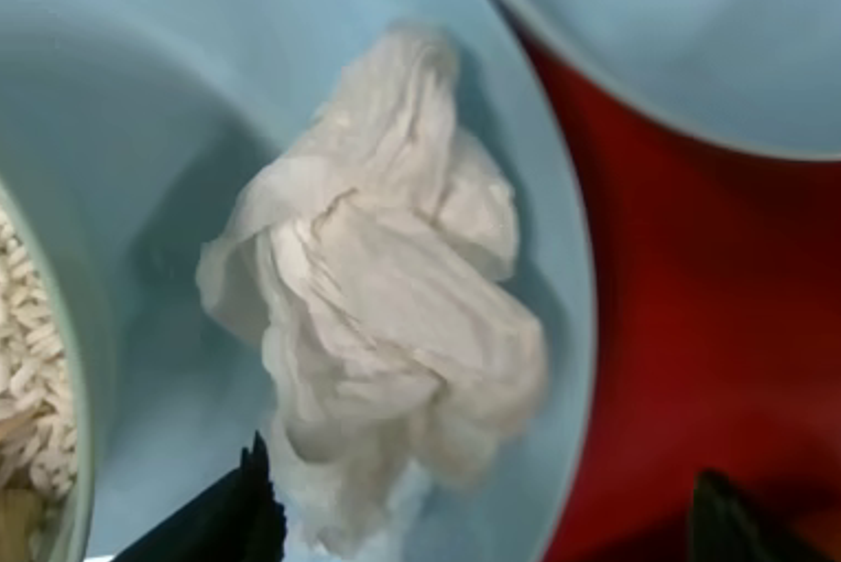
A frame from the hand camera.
Question: Give the horizontal offset in the image from the fingertips to the white tissue.
Answer: left by 18 mm

Question: Determine the left-right offset of the plate @ (x=822, y=7) from the fingertips.
Answer: right by 68 mm

Question: End effector frame, image vertical: up or down toward the white tissue?
Answer: up

Question: Along the approach axis, how far is the plate @ (x=822, y=7) ahead of the jaws?
Answer: about 77 mm

